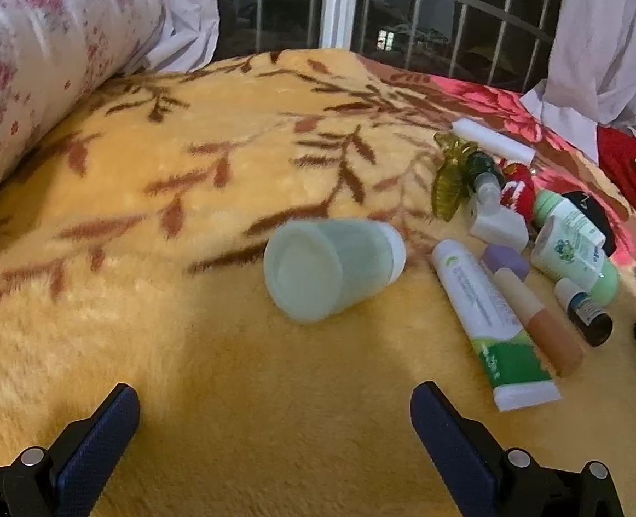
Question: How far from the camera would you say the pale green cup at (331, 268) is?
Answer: 13.0 cm, roughly.

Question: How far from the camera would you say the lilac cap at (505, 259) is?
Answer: 21.3 cm, roughly.

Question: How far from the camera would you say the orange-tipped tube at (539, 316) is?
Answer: 16.2 cm, roughly.

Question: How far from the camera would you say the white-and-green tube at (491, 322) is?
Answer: 14.2 cm, roughly.

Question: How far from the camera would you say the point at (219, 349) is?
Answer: 12.8 cm, roughly.

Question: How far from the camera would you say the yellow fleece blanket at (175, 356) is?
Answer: 12.0 cm, roughly.

